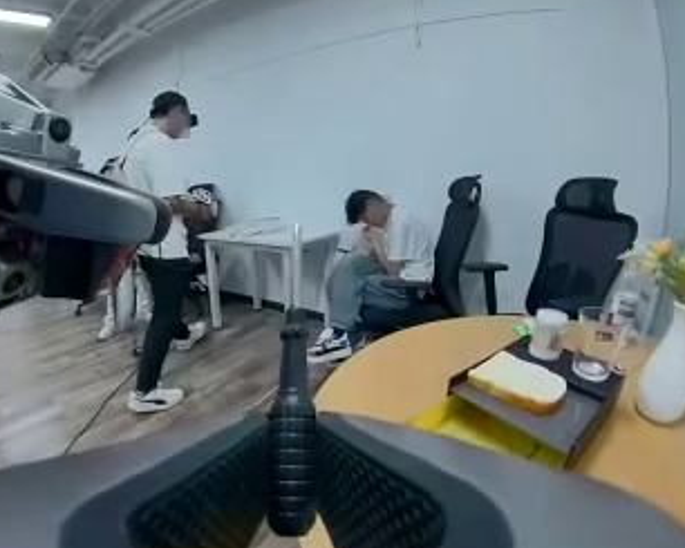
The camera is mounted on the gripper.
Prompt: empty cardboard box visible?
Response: No

Prompt: Where in the image can you see the screwdriver? If it isn't there, say unknown.
Response: (292, 437)

Prompt: What depth would a depth sensor at the camera report for the spot at pixel (468, 86)?
Response: 185 cm

Prompt: How far does the spot at pixel (195, 74) sit from the spot at pixel (509, 99)?
Response: 283 cm

